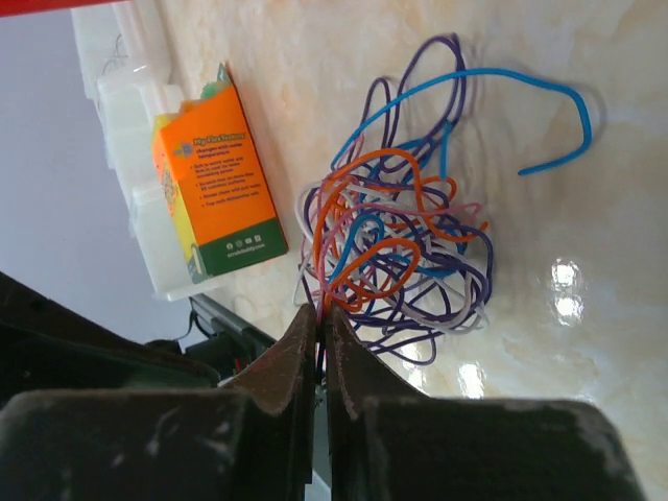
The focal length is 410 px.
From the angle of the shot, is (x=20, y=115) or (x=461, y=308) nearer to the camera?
(x=461, y=308)

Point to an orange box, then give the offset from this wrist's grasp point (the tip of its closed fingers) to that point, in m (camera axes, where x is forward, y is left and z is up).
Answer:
[220,188], offset (0.154, 0.080, 0.069)

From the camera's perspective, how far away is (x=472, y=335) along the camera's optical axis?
178mm

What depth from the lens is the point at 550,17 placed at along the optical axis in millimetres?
114

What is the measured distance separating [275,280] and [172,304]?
1.779ft

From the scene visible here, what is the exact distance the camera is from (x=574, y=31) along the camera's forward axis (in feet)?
0.360

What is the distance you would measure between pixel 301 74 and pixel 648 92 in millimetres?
179

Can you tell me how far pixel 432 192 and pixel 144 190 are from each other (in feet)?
1.229

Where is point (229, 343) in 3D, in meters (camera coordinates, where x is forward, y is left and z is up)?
(0.570, 0.146, -0.126)

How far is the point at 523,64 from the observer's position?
0.409 feet

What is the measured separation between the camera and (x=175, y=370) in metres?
0.175

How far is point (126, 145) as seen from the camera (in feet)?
1.777

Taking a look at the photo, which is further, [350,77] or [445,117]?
[350,77]

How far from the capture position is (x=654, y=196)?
10.5 centimetres

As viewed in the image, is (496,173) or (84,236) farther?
(84,236)

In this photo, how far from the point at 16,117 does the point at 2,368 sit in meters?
0.714

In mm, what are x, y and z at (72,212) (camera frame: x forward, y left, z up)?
(740, 477, 76)

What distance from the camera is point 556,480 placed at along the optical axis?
1.17 inches
